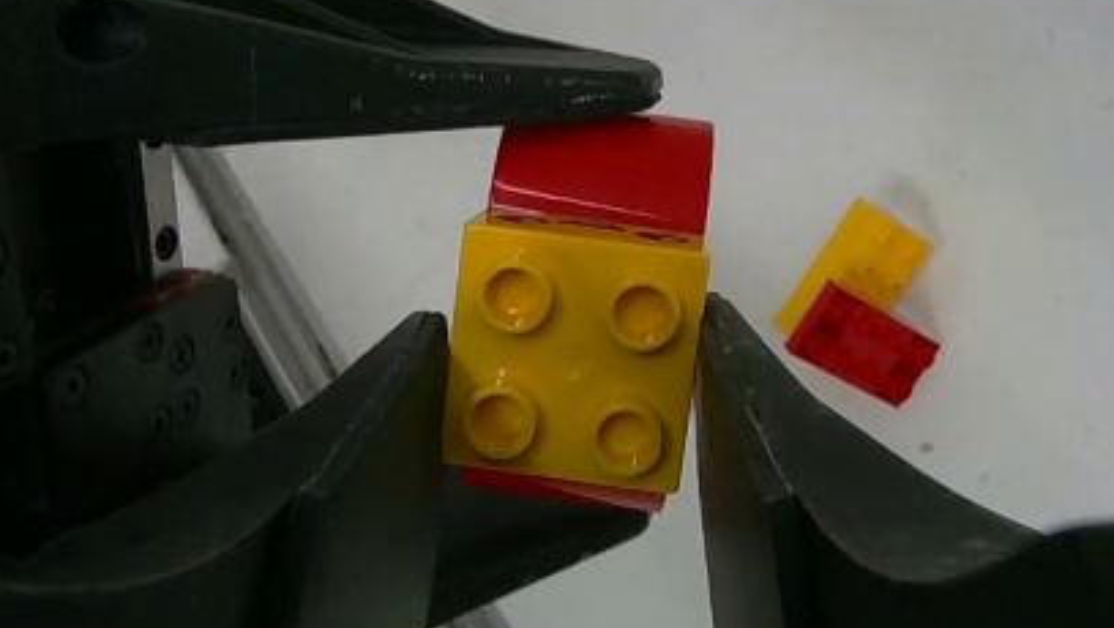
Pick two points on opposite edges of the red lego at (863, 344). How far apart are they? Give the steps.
Real size ≈ 3.0 cm
Opposite edges: (844, 379), (882, 312)
Apparent size = √((882 − 844)² + (379 − 312)²) = 77 px
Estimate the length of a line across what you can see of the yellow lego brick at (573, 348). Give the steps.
Real size ≈ 3.2 cm
Opposite edges: (558, 477), (589, 225)
Apparent size = √((589 − 558)² + (477 − 225)²) = 254 px
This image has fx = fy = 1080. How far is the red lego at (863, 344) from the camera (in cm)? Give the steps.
Depth = focal length × real size ÷ apparent size = 1080 × 3.0 ÷ 77 = 42.1 cm
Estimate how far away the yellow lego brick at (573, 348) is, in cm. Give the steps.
Depth = focal length × real size ÷ apparent size = 1080 × 3.2 ÷ 254 = 13.6 cm
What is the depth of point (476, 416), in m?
0.14
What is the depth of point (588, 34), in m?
0.58
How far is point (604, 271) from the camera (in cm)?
13.6
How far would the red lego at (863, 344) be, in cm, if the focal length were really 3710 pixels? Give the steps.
Depth = focal length × real size ÷ apparent size = 3710 × 3.0 ÷ 77 = 144.5 cm
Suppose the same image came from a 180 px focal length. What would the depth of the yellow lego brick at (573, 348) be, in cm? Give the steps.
Depth = focal length × real size ÷ apparent size = 180 × 3.2 ÷ 254 = 2.3 cm
